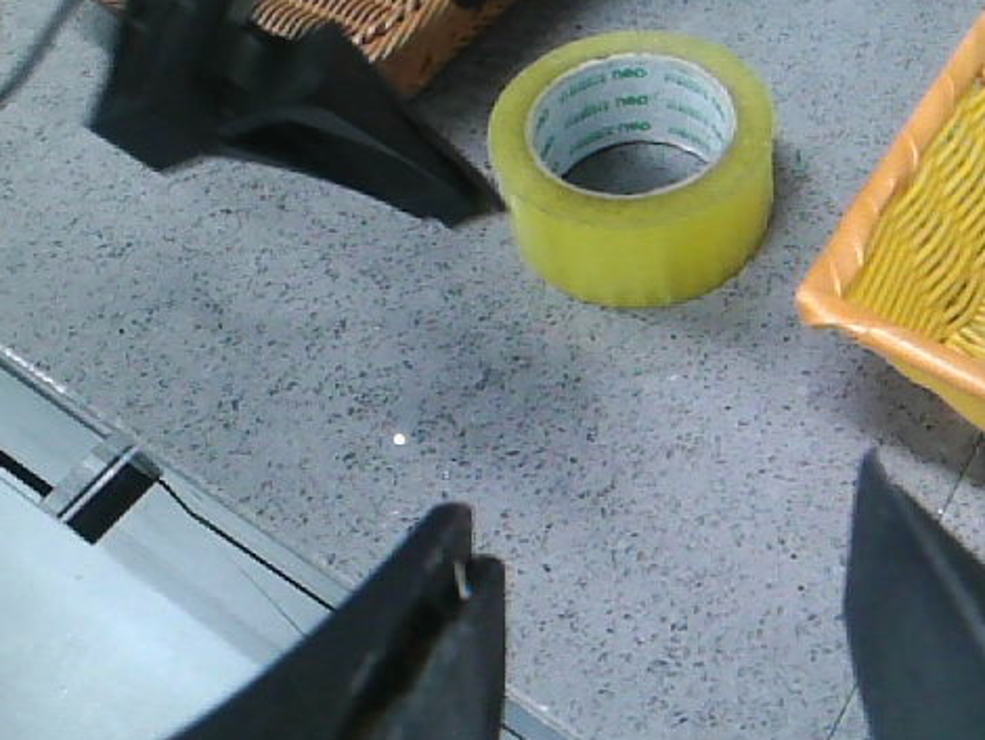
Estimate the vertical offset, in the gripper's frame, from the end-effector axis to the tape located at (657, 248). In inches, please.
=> The gripper should go 1.9 in down.
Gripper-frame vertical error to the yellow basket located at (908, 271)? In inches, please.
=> It's 1.7 in down in the gripper's frame.
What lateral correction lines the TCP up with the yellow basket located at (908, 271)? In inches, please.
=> 3.2 in to the right, roughly.
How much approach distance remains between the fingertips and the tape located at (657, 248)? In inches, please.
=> 10.3 in in the pointing direction.
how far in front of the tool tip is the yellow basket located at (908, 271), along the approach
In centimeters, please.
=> About 22.6 cm, forward only.
